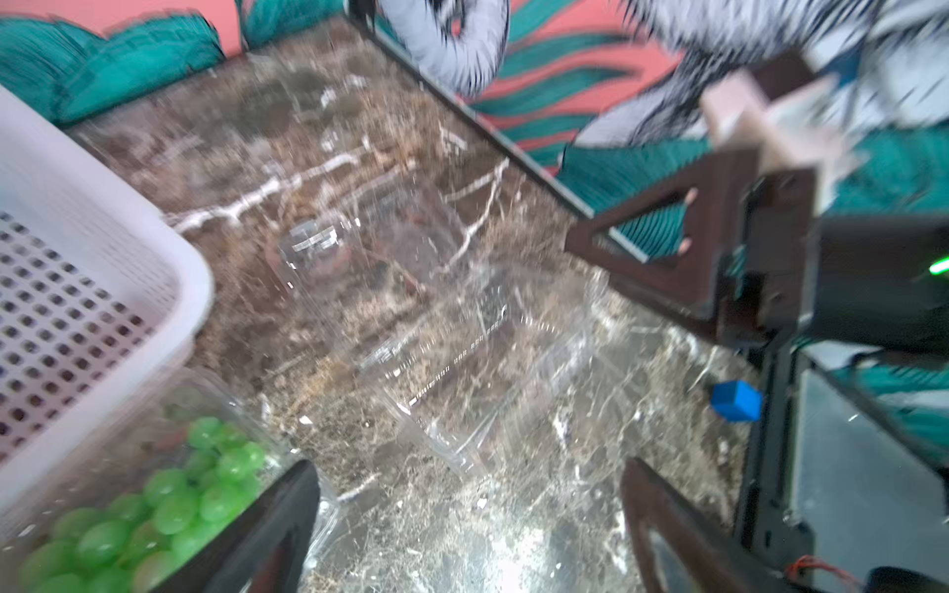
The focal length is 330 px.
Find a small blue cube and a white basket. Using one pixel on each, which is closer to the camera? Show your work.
Small blue cube: pixel (736, 398), depth ≈ 36.1 cm
White basket: pixel (104, 280), depth ≈ 25.4 cm
Depths: 25.4 < 36.1
Closer: white basket
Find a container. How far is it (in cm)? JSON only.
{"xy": [186, 439], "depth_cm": 24.0}
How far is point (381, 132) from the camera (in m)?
0.401
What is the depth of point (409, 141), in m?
0.407
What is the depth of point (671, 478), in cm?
33.5
